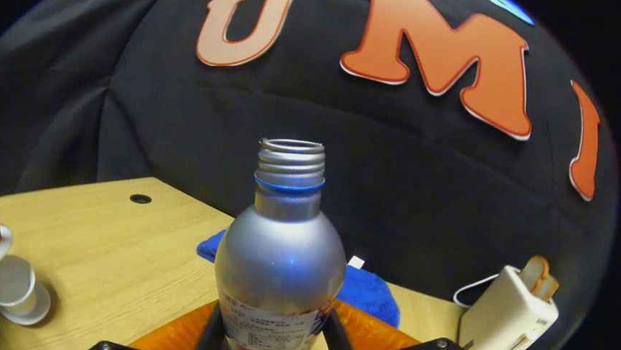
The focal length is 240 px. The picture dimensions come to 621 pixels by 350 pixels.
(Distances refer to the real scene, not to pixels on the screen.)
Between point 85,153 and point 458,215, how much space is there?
1.020 m

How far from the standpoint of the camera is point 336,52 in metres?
0.354

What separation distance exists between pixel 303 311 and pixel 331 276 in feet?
0.063

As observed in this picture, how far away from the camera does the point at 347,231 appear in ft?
1.327

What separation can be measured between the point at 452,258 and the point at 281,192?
419 millimetres

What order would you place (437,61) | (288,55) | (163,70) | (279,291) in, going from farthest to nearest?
(163,70) > (288,55) > (437,61) > (279,291)

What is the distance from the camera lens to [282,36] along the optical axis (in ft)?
1.226

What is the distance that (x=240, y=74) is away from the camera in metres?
0.416

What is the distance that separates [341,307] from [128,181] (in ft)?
2.021

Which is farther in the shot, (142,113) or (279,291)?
(142,113)

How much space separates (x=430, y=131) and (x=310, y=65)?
0.235m

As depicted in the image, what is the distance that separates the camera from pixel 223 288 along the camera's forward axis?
0.080 meters

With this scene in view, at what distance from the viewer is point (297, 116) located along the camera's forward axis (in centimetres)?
39.5

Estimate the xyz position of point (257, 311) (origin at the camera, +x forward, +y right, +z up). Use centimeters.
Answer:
(7.3, -1.9, -5.9)

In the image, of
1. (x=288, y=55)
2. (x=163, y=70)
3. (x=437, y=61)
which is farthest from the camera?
(x=163, y=70)

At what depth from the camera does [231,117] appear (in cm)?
43.8

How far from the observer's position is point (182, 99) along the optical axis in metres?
0.476

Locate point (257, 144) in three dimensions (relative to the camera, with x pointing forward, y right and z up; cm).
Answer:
(42.9, -9.9, 6.7)

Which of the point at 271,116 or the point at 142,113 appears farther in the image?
the point at 142,113

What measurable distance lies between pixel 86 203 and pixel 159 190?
20.4 cm

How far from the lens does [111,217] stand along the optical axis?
29.1 cm

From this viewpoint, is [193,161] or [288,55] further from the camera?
[193,161]

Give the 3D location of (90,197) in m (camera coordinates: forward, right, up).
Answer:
(0.321, -0.455, -0.035)
